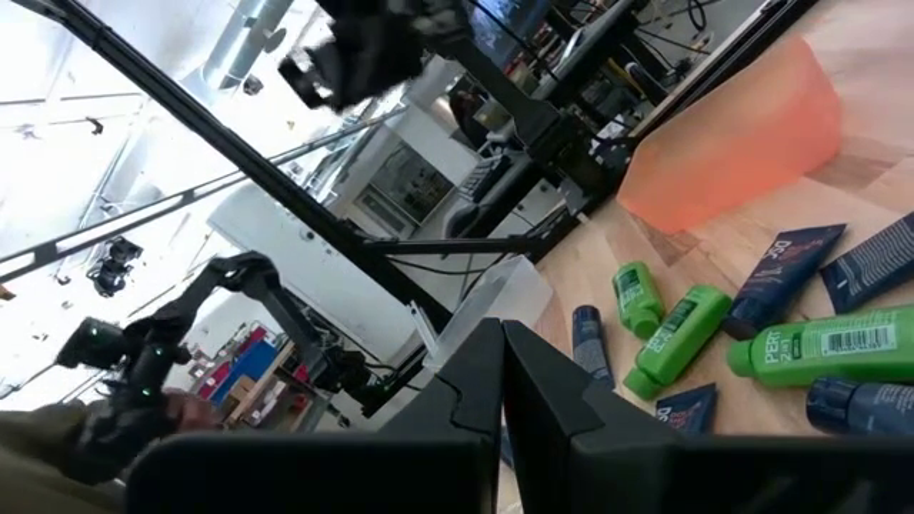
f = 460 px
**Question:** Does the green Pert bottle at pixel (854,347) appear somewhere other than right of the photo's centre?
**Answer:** no

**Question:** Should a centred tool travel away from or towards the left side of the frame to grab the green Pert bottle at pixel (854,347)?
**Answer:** away from

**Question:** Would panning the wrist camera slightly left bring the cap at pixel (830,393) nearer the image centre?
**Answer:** no

